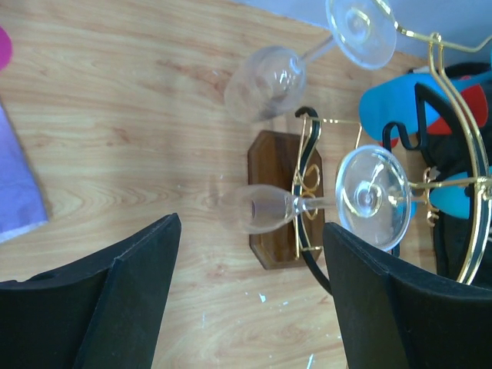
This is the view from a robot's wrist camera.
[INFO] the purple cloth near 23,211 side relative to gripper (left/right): Left.
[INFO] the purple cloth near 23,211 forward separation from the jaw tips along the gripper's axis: 9.4 centimeters.
